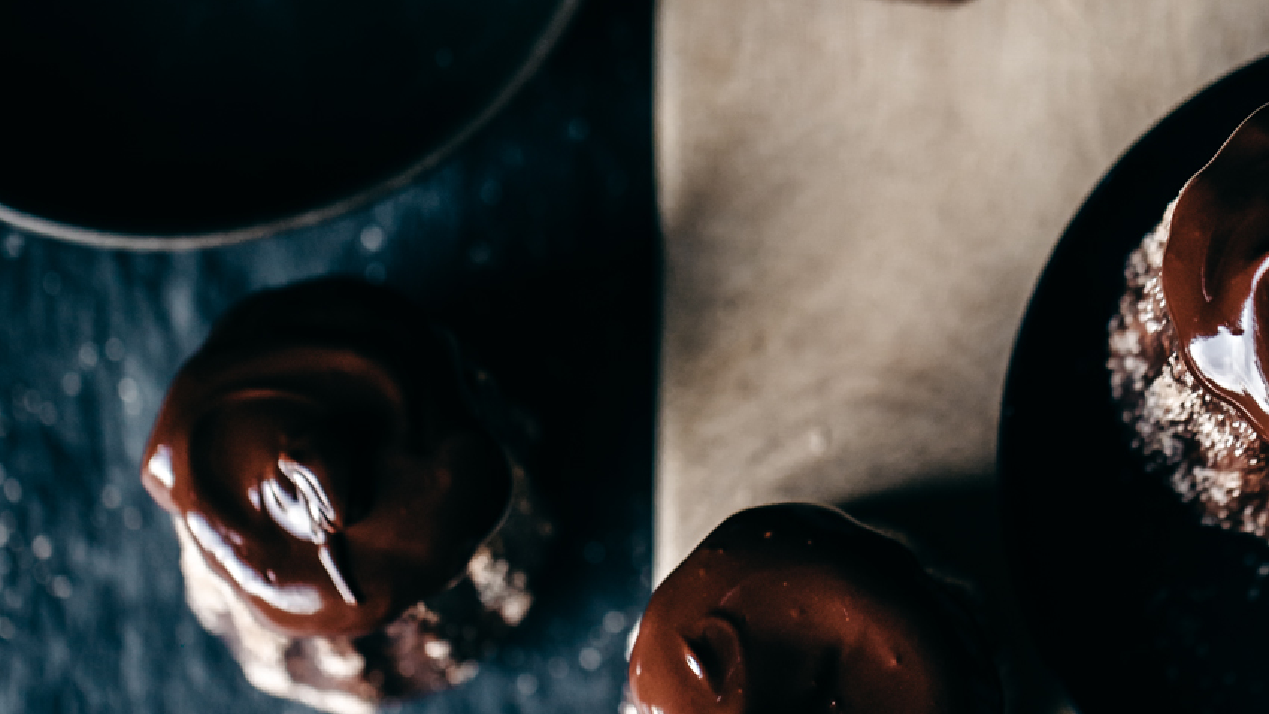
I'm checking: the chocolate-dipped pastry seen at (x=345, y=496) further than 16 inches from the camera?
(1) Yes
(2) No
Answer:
2
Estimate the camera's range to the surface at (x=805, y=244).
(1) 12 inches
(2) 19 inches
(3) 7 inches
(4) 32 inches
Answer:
1
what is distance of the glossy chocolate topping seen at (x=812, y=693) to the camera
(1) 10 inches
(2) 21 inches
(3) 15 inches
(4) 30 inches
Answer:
1
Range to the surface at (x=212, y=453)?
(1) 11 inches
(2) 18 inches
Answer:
1
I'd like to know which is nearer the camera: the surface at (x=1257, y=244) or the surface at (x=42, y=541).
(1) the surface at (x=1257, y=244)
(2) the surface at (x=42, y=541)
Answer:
1
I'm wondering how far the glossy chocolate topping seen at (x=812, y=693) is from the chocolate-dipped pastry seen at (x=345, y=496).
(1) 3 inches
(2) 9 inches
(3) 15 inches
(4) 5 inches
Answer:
1
